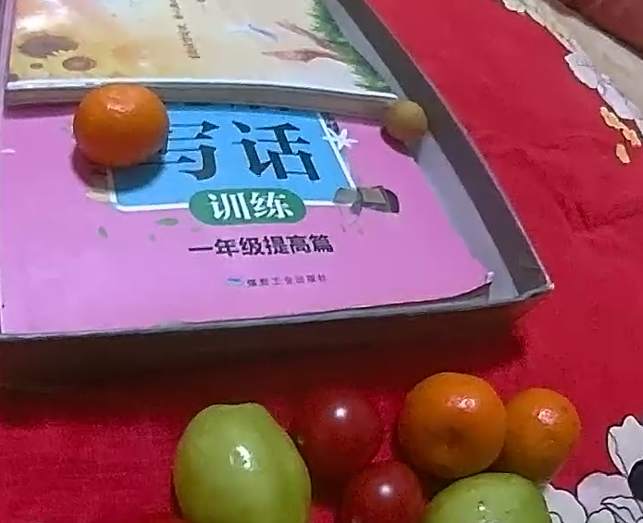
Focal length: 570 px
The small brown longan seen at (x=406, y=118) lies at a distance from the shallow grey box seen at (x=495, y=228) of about 8 centimetres.
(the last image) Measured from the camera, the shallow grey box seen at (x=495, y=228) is 27 centimetres away.
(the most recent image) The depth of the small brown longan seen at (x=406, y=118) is 31 centimetres.
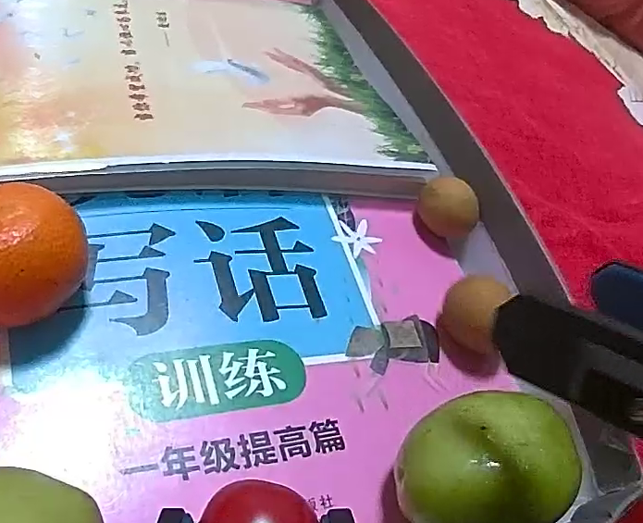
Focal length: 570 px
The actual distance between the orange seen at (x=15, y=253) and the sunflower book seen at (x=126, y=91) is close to 10 centimetres.
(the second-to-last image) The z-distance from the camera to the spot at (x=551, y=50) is 49 centimetres.
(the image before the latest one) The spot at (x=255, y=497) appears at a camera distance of 15 centimetres.
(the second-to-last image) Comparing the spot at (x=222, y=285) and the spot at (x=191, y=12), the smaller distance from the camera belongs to the spot at (x=222, y=285).
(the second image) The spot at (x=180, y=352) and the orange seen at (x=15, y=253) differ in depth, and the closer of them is the orange seen at (x=15, y=253).
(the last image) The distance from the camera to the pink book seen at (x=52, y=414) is 13 centimetres.
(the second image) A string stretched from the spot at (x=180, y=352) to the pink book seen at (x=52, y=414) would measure 4 centimetres.
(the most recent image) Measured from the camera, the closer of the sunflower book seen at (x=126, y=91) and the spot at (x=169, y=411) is the spot at (x=169, y=411).
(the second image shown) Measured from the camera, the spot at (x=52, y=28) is 21 centimetres away.
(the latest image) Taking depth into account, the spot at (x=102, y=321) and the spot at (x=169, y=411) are 3 centimetres apart.
